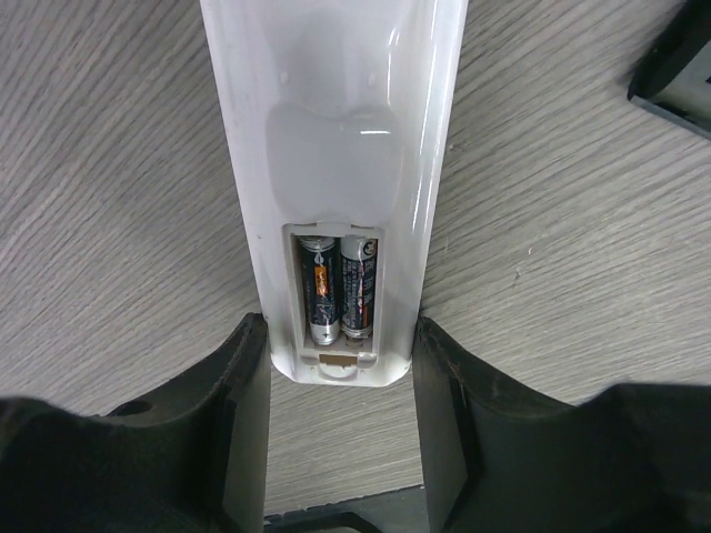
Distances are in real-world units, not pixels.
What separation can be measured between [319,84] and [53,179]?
95mm

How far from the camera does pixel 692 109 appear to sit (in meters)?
0.088

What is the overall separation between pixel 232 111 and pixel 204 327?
0.332 ft

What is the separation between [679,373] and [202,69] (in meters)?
0.185

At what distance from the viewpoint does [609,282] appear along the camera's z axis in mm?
133

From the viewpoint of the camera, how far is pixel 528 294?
140mm

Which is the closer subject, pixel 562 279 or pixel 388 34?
pixel 388 34

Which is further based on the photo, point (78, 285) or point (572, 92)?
point (78, 285)

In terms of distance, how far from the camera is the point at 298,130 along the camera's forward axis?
91 mm

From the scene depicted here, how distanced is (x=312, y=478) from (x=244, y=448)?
0.184m

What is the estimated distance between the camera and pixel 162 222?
136 millimetres

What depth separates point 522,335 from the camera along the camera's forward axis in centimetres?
15.3

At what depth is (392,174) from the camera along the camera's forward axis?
97mm

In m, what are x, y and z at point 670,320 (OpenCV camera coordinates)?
(0.102, 0.017, 0.140)

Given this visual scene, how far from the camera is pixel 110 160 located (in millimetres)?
123

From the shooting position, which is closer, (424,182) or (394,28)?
(394,28)

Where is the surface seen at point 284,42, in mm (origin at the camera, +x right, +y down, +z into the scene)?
(-13, -42, 80)
